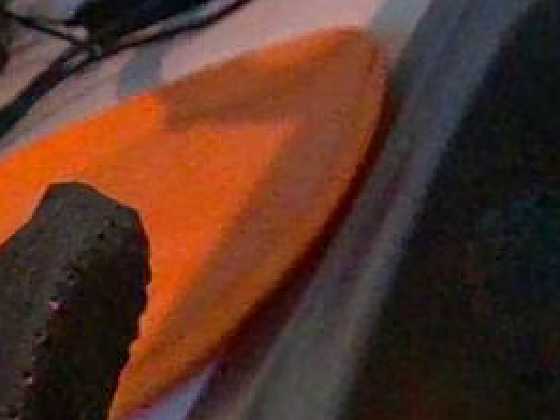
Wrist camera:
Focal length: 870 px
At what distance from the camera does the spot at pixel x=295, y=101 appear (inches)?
Looks like 12.6 in.
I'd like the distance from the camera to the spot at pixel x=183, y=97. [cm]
I'd say 38.3 cm.
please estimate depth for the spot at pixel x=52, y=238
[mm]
87 mm or so.
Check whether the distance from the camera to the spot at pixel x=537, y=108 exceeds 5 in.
Yep.
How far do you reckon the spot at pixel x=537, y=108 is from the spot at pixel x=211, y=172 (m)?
My estimate is 0.120 m.
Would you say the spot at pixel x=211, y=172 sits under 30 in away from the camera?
Yep.
